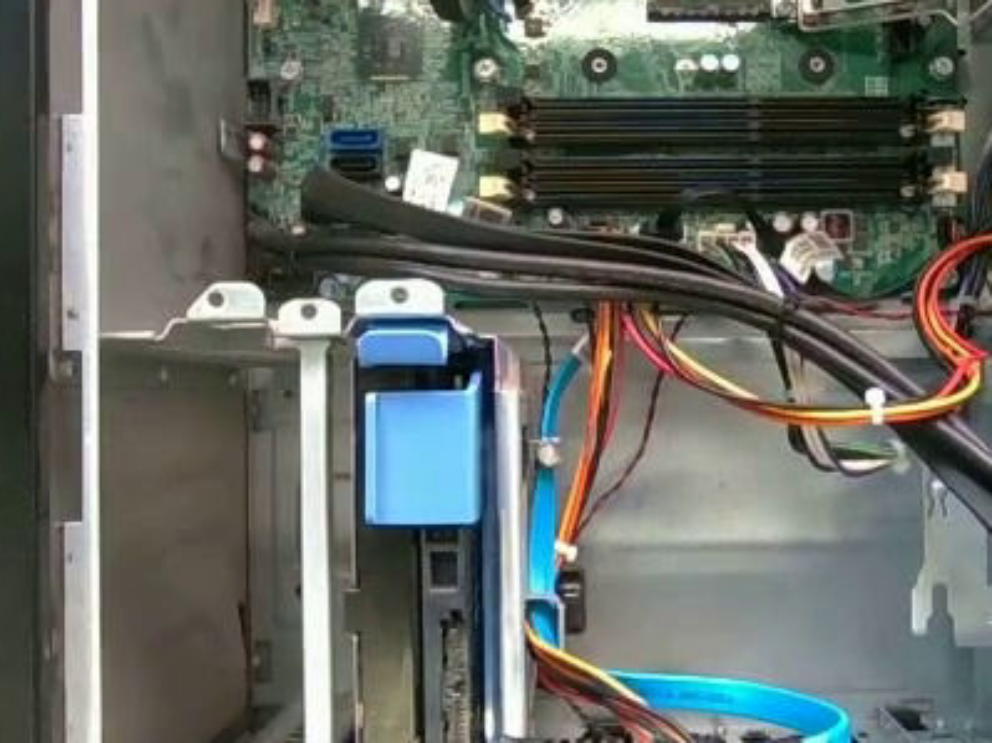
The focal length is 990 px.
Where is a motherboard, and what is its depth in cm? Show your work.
Location: (535, 11)
Edges: (249, 36), (955, 36)
Apparent span = 955 − 249 = 706 px
Real span ≈ 24.4 cm
Depth = focal length × real span / apparent span = 990 × 24.4 / 706 = 34.2 cm
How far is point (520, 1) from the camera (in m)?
0.334
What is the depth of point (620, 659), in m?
0.352
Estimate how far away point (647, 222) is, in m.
0.320
